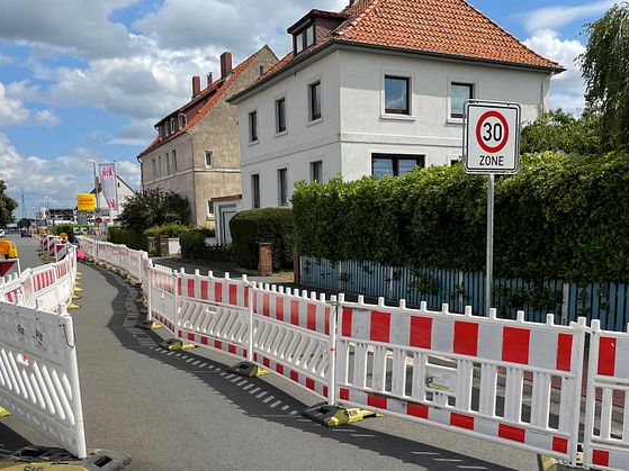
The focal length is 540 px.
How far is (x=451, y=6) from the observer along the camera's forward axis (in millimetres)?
22530

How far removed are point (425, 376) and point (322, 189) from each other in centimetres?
1001

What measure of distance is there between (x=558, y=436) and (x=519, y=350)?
67cm

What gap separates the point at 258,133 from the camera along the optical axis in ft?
86.8

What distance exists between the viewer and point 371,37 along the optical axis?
64.4 ft

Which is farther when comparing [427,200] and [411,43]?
[411,43]

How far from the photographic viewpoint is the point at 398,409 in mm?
4786

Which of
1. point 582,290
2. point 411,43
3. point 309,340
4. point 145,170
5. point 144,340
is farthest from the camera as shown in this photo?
point 145,170

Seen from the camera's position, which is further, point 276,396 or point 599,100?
point 599,100

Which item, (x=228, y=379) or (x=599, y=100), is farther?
(x=599, y=100)

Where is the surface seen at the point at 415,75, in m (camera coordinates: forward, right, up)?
(20.15, 3.81, 6.01)

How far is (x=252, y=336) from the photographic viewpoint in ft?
22.7

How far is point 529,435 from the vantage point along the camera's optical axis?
4.00m

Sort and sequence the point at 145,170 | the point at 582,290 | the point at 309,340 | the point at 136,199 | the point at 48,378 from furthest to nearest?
the point at 145,170 → the point at 136,199 → the point at 582,290 → the point at 309,340 → the point at 48,378

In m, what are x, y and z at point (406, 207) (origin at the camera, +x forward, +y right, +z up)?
(10.76, 1.85, 0.56)

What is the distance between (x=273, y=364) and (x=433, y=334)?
2436 mm

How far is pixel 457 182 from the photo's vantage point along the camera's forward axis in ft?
30.9

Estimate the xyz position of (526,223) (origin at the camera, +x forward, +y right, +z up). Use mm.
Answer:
(8335, 3336, 196)

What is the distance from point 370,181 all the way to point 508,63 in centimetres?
1193

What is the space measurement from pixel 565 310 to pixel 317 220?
7.78 m

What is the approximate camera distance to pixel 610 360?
369 centimetres

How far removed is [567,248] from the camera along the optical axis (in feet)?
25.8

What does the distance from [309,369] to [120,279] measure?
1605 centimetres
